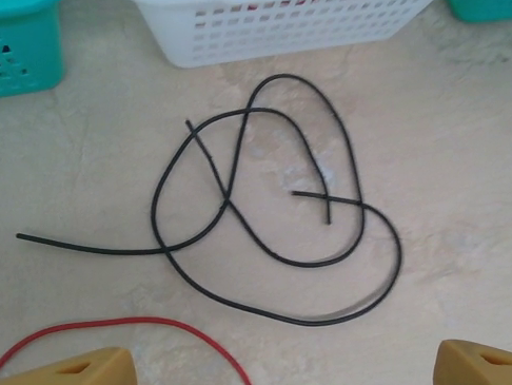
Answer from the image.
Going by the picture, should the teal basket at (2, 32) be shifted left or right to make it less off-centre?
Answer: right
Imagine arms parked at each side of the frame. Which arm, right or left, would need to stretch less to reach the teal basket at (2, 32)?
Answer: left
